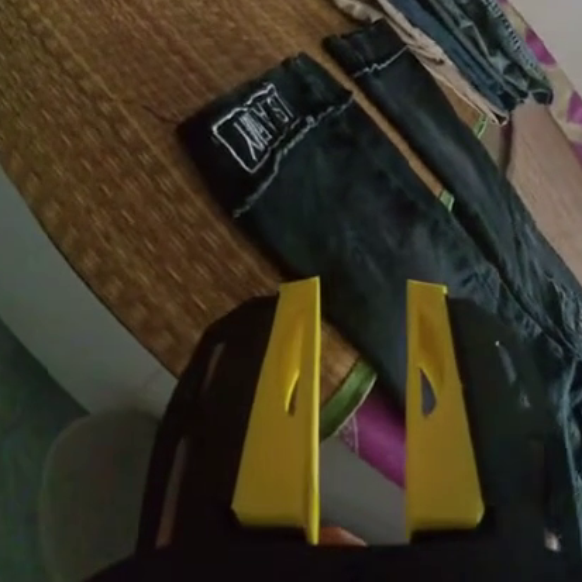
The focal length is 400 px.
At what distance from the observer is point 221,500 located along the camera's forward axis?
0.067 m

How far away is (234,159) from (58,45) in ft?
0.383

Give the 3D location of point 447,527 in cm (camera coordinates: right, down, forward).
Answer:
(2.5, 4.0, 5.7)

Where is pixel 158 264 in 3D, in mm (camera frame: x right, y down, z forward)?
(-58, -11, 174)

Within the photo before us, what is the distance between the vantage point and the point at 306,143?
0.224 m

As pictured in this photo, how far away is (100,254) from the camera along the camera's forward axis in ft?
0.535

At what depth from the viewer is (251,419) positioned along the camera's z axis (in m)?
0.081

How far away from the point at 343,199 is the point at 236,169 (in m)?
0.074

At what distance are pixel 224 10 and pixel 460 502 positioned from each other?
0.326m

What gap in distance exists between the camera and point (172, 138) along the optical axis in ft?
0.635

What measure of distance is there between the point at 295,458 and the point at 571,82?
2.119 metres

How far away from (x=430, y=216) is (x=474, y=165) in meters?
0.200

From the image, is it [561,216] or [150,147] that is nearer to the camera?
[150,147]

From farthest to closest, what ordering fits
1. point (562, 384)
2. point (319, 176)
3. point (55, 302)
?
point (562, 384), point (319, 176), point (55, 302)

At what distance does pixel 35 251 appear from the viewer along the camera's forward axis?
156 millimetres

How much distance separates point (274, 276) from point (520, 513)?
0.519ft

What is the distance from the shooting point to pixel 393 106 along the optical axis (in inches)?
13.46

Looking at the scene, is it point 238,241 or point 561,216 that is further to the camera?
point 561,216

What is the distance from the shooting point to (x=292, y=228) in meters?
0.206

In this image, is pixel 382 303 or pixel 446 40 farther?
pixel 446 40

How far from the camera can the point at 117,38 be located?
0.628 ft

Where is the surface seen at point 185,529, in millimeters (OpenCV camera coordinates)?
(-20, 41, 64)

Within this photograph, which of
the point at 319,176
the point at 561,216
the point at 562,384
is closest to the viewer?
the point at 319,176
